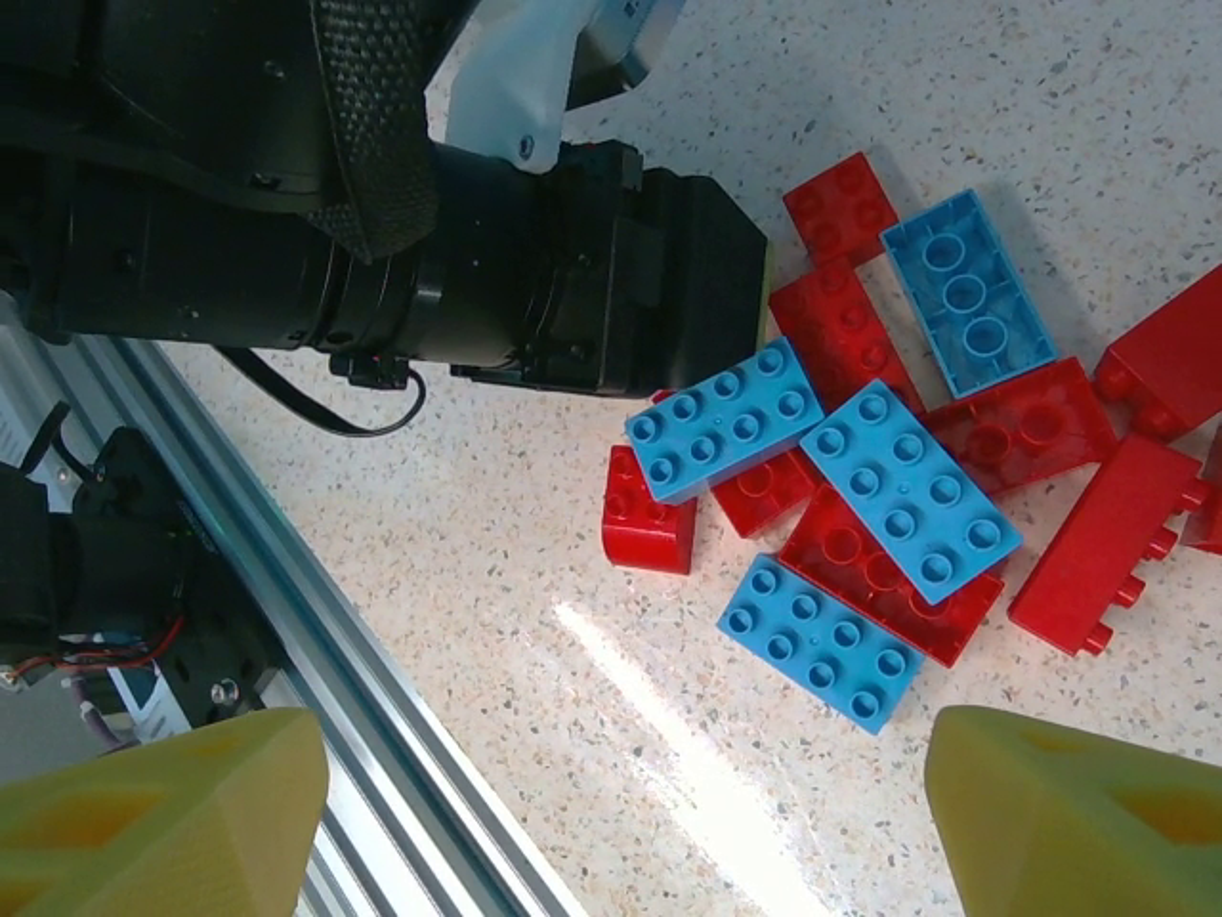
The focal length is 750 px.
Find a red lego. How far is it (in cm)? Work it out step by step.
Pixel: (842, 209)
Edge pixels: (820, 174), (866, 260)
Size in pixels = sqrt((866 - 820)^2 + (260 - 174)^2) = 98 px
Real size: about 3.5 cm
Distance = focal length * real size / size in pixels = 750 * 3.5 / 98 = 26.8 cm
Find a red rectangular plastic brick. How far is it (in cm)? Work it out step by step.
Pixel: (1114, 530)
Edge pixels: (1046, 639), (1174, 451)
Size in pixels = sqrt((1174 - 1046)^2 + (639 - 451)^2) = 227 px
Real size: about 6.2 cm
Distance = focal length * real size / size in pixels = 750 * 6.2 / 227 = 20.5 cm
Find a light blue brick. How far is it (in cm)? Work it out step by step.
Pixel: (982, 323)
Edge pixels: (927, 212), (1007, 377)
Size in pixels = sqrt((1007 - 927)^2 + (377 - 212)^2) = 183 px
Real size: about 6.1 cm
Distance = focal length * real size / size in pixels = 750 * 6.1 / 183 = 25.0 cm
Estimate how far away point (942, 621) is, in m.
0.234
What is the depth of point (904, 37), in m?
0.282
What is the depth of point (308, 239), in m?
0.150
